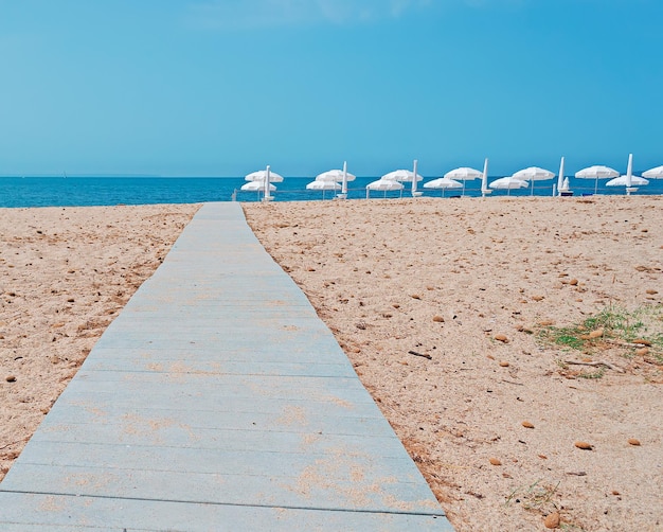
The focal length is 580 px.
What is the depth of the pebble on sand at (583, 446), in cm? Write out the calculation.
Opposite edges: (574, 444), (593, 448)
True span ~ 11.5 cm
Apparent span = sqrt((593 - 574)**2 + (448 - 444)**2) = 19 px
Depth = focal length * true span / apparent span = 580 * 11.5 / 19 = 351.1 cm
